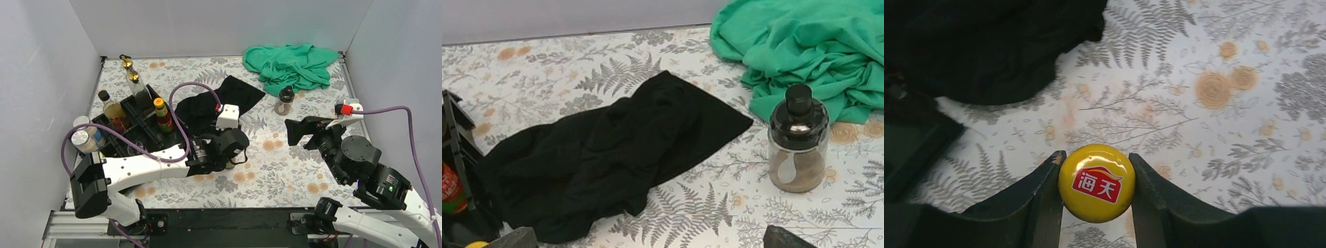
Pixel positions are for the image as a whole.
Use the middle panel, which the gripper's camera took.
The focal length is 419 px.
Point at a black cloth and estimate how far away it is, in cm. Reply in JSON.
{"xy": [598, 154], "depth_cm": 52.8}
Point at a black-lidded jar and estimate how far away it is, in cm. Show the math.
Location: (799, 141)
Opposite edges: (768, 135), (827, 141)
Span in the image = sqrt((827 - 768)^2 + (141 - 135)^2) = 59 px
Physical span ≈ 6.0 cm
Distance = focal length * physical span / span in the image = 419 * 6.0 / 59 = 42.6 cm
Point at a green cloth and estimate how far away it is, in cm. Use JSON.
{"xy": [854, 31], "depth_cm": 50.5}
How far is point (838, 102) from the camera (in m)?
0.524
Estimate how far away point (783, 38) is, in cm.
56.0
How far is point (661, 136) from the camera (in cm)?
54.0
